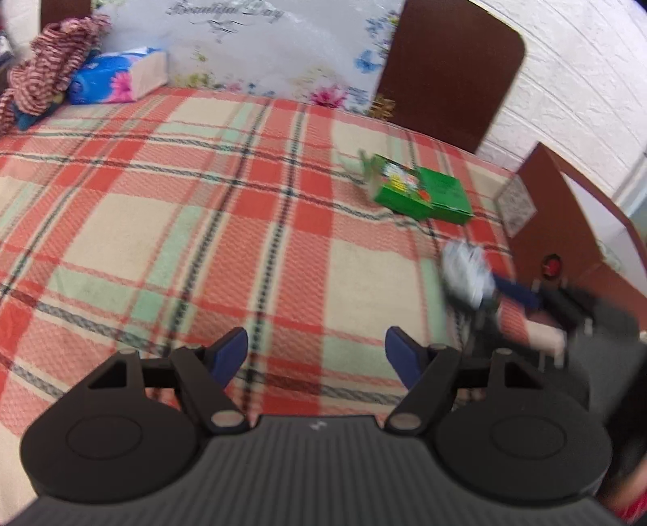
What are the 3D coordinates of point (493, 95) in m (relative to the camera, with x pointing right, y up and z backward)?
(0.280, 0.261, -0.361)

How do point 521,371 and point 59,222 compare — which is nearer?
point 521,371

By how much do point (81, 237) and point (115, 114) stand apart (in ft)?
0.691

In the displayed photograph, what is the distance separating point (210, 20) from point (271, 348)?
427mm

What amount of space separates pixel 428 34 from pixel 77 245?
472 mm

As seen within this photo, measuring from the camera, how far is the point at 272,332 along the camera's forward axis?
179 mm

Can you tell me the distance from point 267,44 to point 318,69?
83 millimetres

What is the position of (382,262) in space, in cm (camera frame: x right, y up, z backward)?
(5.4, -0.1, -23.7)

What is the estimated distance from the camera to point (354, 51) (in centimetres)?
34.3

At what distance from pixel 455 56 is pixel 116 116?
1.532 ft

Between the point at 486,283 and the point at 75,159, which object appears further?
the point at 75,159

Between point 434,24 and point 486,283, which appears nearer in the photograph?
point 486,283

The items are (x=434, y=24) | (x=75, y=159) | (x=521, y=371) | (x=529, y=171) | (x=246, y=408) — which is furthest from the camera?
(x=434, y=24)

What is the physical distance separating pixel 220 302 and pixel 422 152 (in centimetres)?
32.4

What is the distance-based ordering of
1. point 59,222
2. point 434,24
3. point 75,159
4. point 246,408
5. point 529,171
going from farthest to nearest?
point 434,24 → point 529,171 → point 75,159 → point 59,222 → point 246,408

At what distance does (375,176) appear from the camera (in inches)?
10.62

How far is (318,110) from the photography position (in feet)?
1.232

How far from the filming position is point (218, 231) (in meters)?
0.216

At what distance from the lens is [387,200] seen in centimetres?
26.7

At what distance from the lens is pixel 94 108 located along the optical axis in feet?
0.958

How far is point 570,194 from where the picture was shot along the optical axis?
200 millimetres

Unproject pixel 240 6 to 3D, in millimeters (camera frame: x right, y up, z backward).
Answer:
(-101, 345, -291)

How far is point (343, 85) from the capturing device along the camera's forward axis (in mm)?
384
